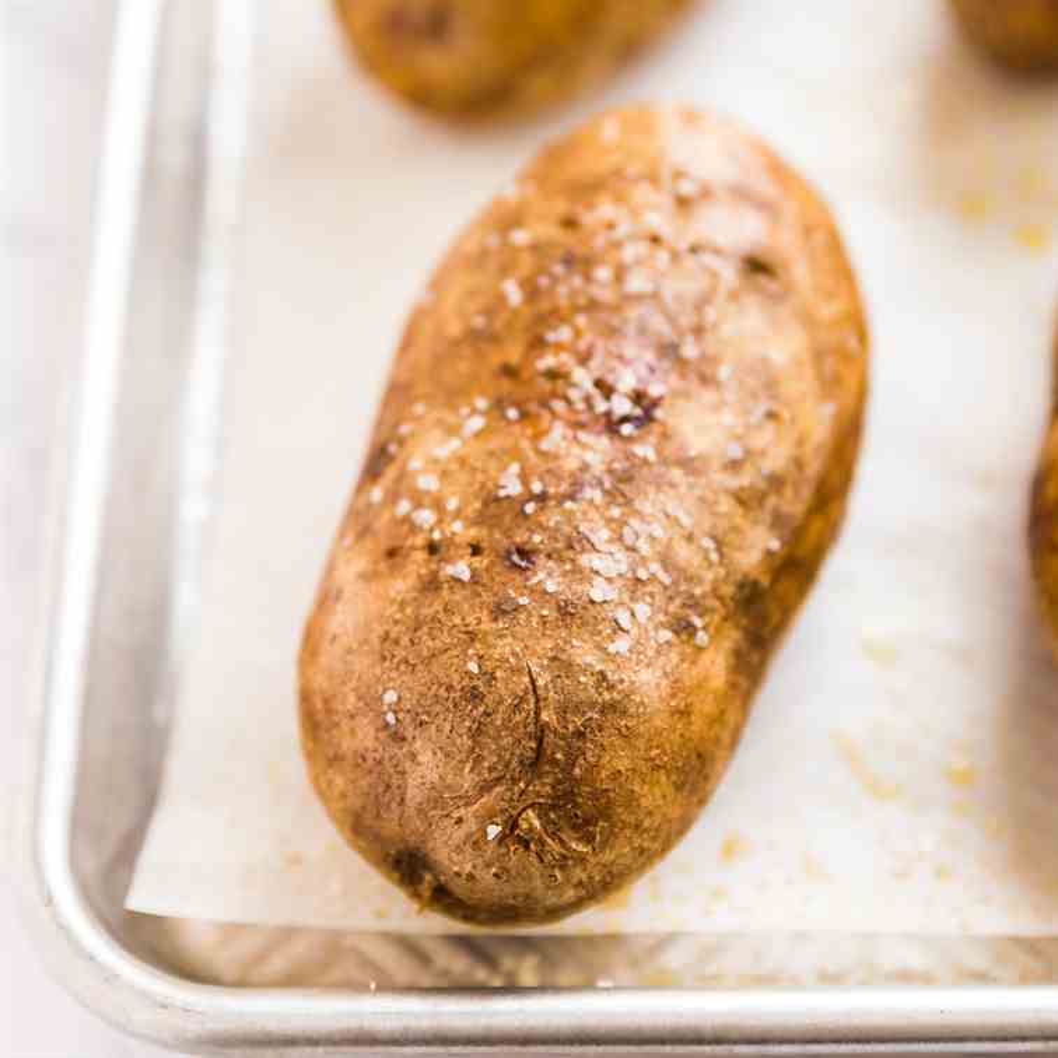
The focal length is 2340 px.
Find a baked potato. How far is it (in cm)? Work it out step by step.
Position in the image: (585, 519)
Edges: (440, 906), (731, 128)
Span in pixels = sqrt((731 - 440)**2 + (906 - 128)**2) = 831 px
True span ~ 11.5 cm
Distance from the camera = focal length * true span / span in pixels = 2340 * 11.5 / 831 = 32.4 cm
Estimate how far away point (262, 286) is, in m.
0.401
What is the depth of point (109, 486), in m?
0.366
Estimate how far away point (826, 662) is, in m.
0.360
